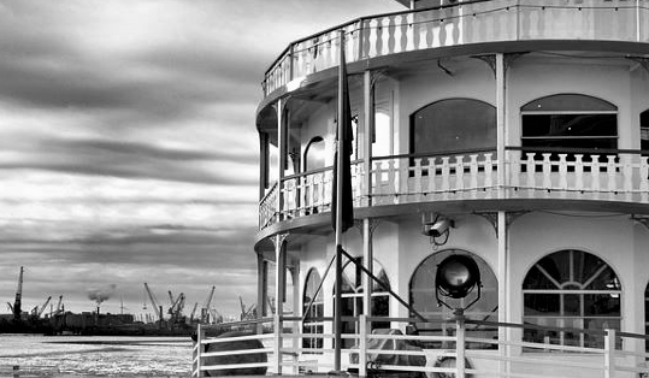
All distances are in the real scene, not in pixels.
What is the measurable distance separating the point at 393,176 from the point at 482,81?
1.97 metres

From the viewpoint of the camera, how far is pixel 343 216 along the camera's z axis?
14319mm

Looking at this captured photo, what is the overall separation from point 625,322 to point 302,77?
220 inches

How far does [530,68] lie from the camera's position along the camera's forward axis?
17.0 metres

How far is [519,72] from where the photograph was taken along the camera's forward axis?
17.0 m

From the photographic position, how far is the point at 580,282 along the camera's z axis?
54.2 ft

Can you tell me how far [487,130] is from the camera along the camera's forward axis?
17.2m

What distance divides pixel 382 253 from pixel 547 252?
2344 mm

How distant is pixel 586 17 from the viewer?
1661 centimetres

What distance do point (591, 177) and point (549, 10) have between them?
7.94ft

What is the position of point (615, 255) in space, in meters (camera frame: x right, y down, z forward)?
(3.90, 0.89, 16.52)

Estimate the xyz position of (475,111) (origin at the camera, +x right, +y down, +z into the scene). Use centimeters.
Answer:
(214, -112, 1735)

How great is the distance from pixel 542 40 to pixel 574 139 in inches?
66.2

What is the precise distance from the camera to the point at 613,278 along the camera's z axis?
16540 mm

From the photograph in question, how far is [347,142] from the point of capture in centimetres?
1435

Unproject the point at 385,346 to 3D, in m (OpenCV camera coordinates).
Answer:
(0.81, 2.11, 16.20)

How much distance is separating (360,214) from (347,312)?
2.10m

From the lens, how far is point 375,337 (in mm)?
13440
